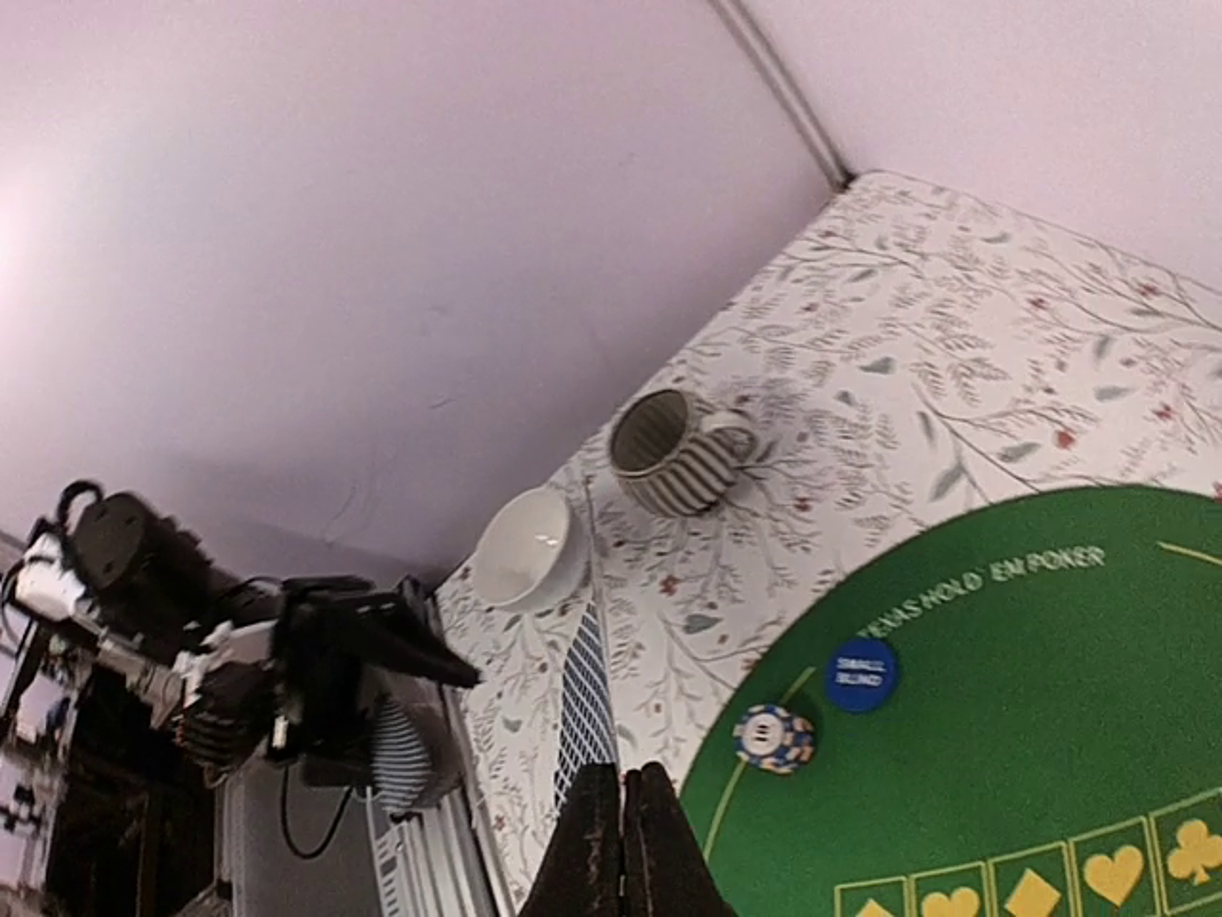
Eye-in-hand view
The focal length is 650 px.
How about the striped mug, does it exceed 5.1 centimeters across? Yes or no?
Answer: Yes
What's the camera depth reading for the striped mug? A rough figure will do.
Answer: 48 centimeters
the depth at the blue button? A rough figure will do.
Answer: 37 centimeters
